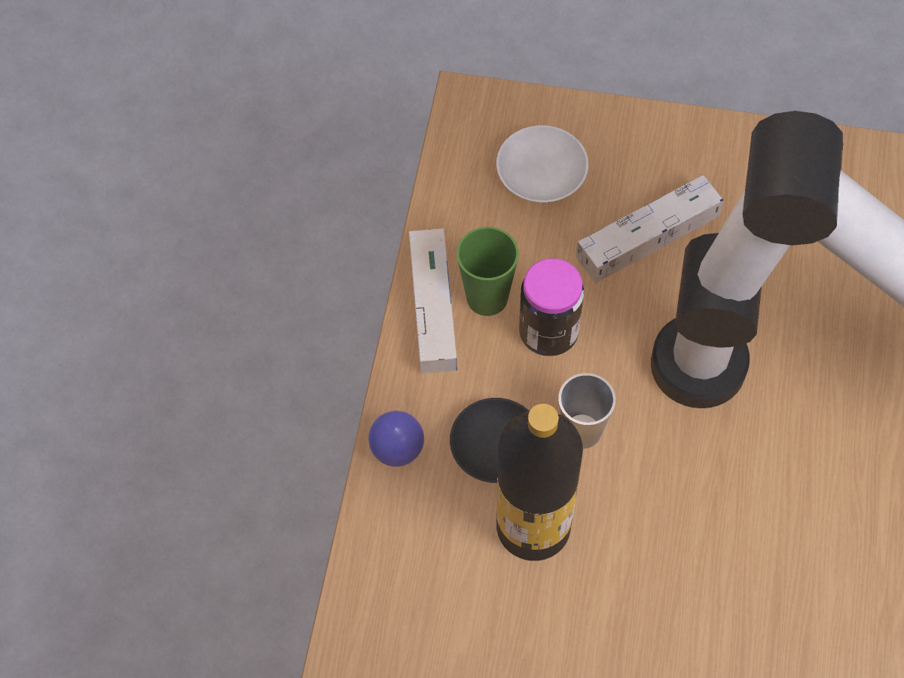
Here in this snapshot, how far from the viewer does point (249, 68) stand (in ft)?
10.050

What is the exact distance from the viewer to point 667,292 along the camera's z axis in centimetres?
188.5

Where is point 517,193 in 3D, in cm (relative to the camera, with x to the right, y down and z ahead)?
(8.6, -19.1, 193.4)

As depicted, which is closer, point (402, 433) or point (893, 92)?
point (402, 433)

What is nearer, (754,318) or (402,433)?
(754,318)

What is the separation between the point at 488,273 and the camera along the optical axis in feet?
6.171

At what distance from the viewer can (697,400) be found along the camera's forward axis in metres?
1.787

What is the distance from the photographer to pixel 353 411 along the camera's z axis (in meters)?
2.703

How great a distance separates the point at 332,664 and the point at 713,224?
0.749 metres

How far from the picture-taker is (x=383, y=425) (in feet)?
5.704

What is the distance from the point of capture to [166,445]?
2.679m

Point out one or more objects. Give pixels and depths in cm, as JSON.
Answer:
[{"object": "jar", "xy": [551, 306], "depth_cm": 173.7}]

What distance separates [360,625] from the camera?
66.69 inches

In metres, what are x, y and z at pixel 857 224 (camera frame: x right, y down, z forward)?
(0.395, -0.111, 1.440)

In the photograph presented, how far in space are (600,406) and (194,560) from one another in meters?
1.067

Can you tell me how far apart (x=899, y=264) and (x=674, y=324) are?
401mm

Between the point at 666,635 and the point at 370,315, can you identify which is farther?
the point at 370,315

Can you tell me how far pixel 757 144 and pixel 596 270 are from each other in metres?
0.448
